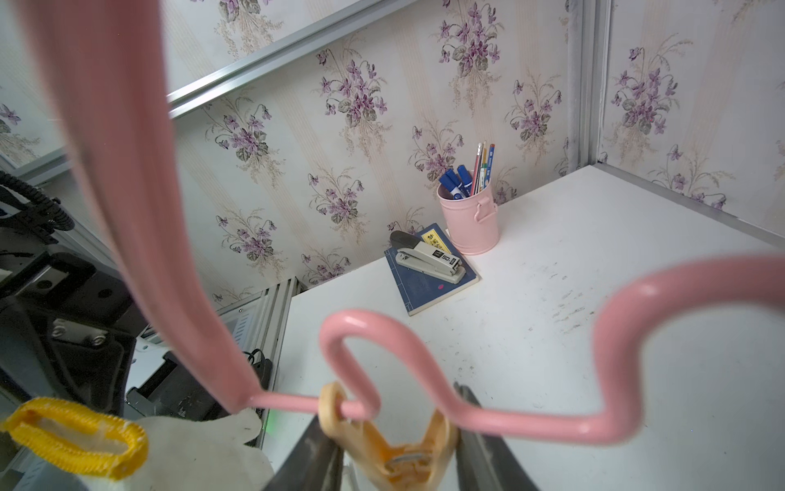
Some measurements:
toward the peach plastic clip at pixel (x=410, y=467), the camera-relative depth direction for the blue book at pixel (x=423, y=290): closer
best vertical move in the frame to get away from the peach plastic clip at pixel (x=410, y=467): up
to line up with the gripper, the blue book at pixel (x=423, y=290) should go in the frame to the left.
